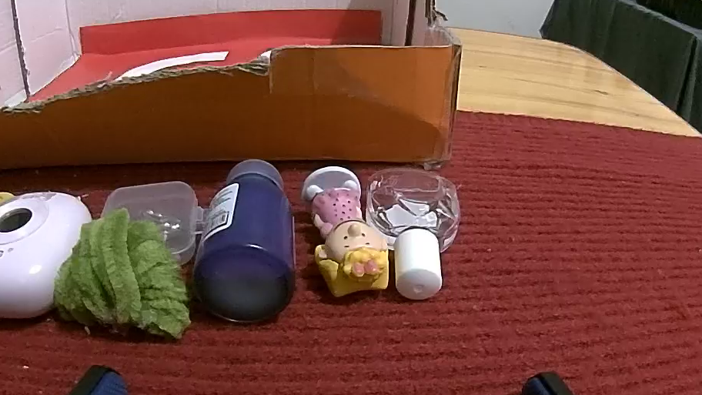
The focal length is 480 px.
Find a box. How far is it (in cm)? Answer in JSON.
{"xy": [187, 118], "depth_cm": 17.5}
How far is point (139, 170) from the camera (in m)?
0.200
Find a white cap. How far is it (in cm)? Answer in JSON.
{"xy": [418, 273], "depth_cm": 13.2}
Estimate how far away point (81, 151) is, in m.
0.191
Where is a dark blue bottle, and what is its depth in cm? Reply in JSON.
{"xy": [247, 242], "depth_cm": 11.8}
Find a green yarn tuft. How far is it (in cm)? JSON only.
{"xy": [120, 277], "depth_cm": 11.4}
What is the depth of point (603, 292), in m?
0.140
